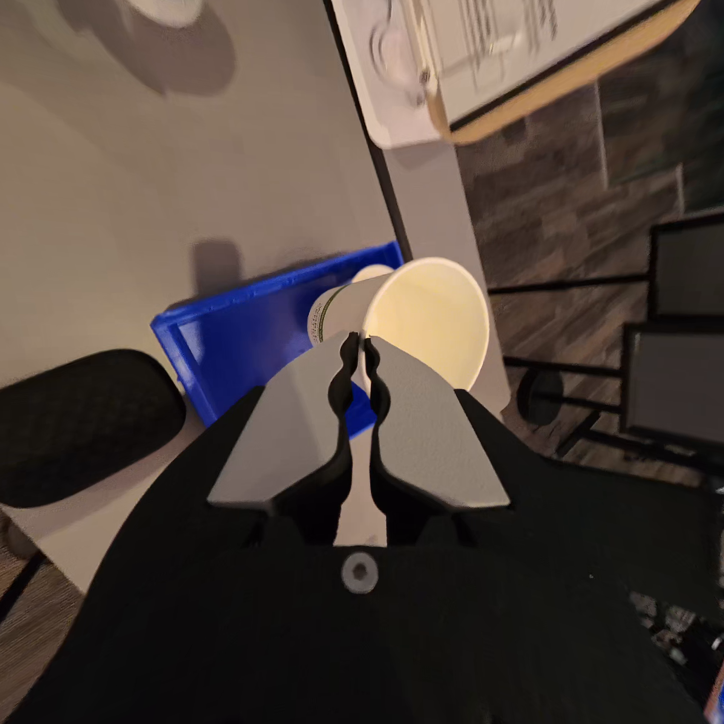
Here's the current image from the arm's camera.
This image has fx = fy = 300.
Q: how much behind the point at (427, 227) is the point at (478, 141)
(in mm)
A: 974 millimeters
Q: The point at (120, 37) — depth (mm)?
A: 315 millimeters
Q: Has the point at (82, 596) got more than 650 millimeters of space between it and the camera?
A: yes
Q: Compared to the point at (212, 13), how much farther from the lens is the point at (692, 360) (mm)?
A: 211 millimeters
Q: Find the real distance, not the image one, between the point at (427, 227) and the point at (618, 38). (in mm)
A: 294 millimeters
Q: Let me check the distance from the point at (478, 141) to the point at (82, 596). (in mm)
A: 2379 millimeters
